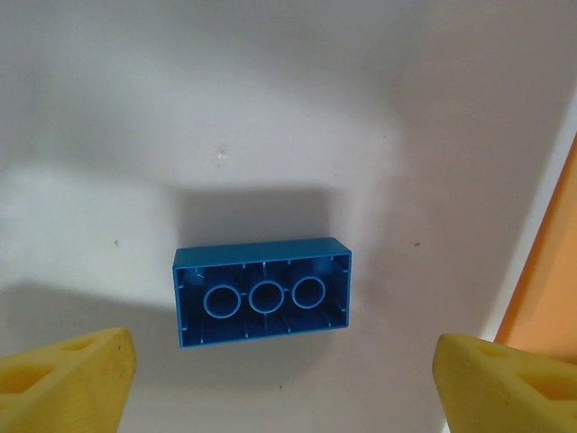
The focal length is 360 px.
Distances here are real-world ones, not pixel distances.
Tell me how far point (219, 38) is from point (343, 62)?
0.153 feet

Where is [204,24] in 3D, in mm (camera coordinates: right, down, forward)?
(-27, -67, 122)

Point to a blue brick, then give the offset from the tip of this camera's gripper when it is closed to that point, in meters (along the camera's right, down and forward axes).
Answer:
(261, 292), offset (-0.008, -0.007, 0.039)

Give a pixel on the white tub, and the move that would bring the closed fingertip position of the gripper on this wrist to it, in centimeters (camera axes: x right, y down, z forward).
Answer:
(270, 107), offset (-0.5, -7.6, 4.0)

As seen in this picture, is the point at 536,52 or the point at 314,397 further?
the point at 314,397

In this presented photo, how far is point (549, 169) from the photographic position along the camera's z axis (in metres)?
0.090

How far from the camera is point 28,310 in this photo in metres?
0.134

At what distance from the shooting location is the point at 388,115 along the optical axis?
0.142m

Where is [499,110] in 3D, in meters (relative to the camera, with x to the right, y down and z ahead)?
(0.065, -0.033, 0.105)

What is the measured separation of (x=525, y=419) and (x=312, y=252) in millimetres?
80

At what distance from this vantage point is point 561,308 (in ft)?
0.618

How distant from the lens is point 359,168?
146 mm

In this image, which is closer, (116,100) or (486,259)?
(486,259)

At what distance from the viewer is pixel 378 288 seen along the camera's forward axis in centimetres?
14.7

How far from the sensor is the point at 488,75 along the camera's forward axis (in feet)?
0.364

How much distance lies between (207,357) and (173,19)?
0.133m

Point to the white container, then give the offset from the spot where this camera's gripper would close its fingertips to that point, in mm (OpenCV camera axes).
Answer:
[288,107], offset (2, -77, 41)

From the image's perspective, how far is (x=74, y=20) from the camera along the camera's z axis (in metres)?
0.113

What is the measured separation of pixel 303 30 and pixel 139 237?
99 millimetres

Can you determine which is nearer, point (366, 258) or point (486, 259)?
point (486, 259)
